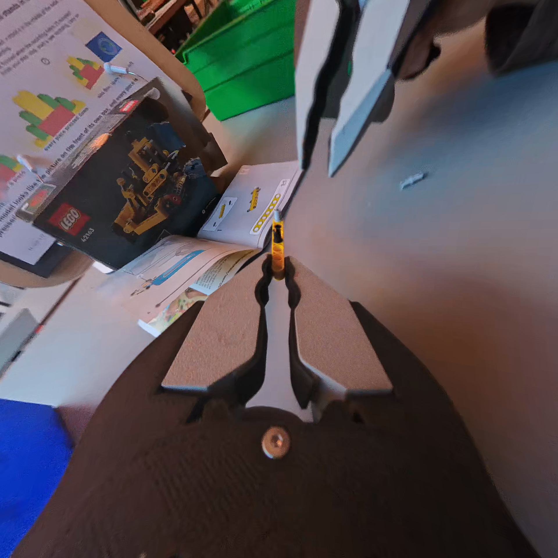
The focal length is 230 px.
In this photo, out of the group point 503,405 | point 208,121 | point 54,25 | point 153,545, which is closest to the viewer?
point 153,545

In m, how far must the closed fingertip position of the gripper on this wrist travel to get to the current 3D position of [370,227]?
0.086

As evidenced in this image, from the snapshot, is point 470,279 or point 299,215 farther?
point 299,215

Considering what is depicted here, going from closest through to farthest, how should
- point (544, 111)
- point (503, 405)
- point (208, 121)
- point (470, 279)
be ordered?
1. point (503, 405)
2. point (470, 279)
3. point (544, 111)
4. point (208, 121)

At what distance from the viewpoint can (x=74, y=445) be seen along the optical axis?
211mm

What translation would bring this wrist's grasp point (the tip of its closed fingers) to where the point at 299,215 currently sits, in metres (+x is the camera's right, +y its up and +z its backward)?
(0.020, 0.047, -0.077)

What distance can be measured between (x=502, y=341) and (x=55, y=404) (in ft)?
1.279

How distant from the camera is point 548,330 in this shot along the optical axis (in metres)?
0.117

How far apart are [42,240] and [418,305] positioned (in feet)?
1.100

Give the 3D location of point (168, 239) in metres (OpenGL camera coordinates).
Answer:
(-0.113, 0.040, -0.238)

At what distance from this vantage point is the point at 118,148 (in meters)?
0.198

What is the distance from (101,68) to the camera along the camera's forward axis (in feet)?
0.886

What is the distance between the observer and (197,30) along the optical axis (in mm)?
387

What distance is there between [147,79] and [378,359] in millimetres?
403

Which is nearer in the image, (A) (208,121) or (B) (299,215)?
(B) (299,215)

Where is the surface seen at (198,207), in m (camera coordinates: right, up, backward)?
(-0.097, 0.085, -0.280)

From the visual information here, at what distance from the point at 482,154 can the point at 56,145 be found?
39.3 cm

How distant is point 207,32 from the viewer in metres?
0.402

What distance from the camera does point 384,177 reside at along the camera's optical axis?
0.207m

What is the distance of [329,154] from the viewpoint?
168 millimetres

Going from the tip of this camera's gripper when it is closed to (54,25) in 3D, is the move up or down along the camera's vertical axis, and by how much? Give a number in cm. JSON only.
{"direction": "up", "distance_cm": 25.5}

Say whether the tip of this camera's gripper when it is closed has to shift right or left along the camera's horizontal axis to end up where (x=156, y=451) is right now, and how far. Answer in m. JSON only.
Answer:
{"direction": "left", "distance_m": 0.025}

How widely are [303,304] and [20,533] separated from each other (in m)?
0.201

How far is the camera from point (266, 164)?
0.292 metres

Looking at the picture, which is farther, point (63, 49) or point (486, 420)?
point (63, 49)

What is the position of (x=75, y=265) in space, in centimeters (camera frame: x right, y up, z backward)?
(-21.3, 1.4, -24.6)
